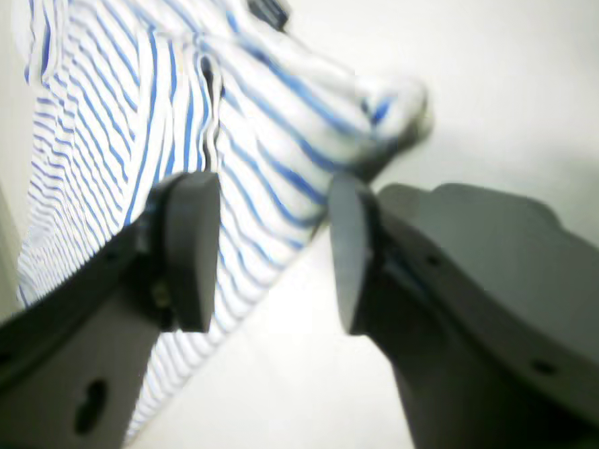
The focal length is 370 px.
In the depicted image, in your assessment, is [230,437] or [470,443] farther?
[230,437]

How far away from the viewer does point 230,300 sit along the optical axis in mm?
237

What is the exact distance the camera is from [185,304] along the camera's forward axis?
0.091 m

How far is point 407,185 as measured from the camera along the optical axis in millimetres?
156

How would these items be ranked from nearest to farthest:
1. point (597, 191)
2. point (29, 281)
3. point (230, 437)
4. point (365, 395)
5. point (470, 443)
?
point (470, 443) → point (597, 191) → point (365, 395) → point (230, 437) → point (29, 281)

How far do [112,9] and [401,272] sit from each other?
31.9cm

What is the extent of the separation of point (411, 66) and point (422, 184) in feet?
0.153

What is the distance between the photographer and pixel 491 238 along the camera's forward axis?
139 millimetres

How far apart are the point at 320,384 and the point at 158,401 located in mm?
209

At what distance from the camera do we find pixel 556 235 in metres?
0.127

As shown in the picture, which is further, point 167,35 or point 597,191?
point 167,35

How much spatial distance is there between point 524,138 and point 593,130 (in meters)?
0.018

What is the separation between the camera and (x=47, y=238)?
19.22 inches

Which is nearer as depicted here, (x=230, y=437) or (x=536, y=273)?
(x=536, y=273)

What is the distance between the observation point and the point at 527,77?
12.7 centimetres

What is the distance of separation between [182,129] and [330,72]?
0.369 feet

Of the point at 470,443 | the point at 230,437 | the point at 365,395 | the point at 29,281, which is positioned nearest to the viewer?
the point at 470,443

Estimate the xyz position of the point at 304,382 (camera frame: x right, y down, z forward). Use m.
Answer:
(0.002, 0.090, 0.209)

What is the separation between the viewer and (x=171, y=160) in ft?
0.824

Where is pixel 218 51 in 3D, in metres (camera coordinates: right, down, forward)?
(-0.046, -0.097, 0.205)

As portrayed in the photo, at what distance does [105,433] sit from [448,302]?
0.072m

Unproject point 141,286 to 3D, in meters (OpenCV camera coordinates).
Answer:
(-0.036, 0.014, 0.080)

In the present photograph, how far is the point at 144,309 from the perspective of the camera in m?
0.083
